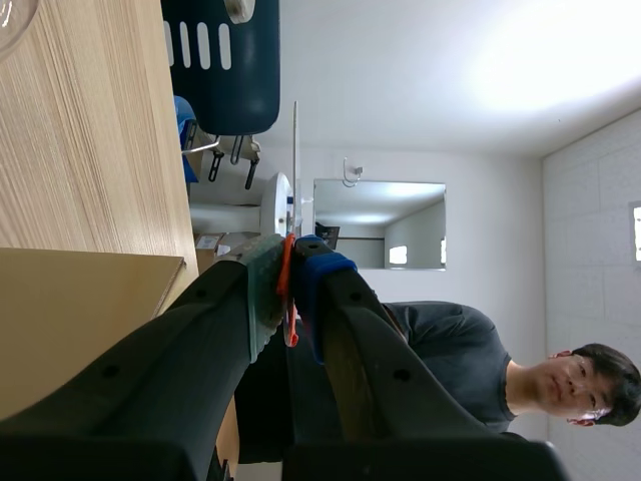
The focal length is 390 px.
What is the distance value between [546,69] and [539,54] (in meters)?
0.125

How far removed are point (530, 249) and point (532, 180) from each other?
444 millimetres

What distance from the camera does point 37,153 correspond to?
0.806ft

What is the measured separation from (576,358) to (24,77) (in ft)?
3.370

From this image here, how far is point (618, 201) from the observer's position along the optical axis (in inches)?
77.40

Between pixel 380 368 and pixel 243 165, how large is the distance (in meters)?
2.492

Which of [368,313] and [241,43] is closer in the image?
[368,313]

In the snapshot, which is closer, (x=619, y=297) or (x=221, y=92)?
(x=221, y=92)

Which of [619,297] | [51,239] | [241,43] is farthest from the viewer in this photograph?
[619,297]

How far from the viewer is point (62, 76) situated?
0.264m

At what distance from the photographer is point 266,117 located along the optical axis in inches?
42.45

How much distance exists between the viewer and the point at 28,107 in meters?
0.236

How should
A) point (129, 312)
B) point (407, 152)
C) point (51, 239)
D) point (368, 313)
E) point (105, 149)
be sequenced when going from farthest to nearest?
point (407, 152) → point (105, 149) → point (51, 239) → point (129, 312) → point (368, 313)

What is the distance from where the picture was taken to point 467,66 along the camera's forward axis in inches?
64.02

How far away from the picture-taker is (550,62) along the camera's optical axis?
156.8cm

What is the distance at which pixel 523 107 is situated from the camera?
1.929m

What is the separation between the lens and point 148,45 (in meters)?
0.392

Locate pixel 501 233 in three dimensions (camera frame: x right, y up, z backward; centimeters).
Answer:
(112.6, 2.8, -252.1)

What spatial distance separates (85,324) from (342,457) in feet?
0.559

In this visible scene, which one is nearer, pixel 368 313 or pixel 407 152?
pixel 368 313

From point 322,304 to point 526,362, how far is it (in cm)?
284.4

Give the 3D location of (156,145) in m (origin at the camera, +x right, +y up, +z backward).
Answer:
(-0.185, 0.101, -0.425)

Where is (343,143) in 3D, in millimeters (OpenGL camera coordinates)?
(101, 591, -2456)
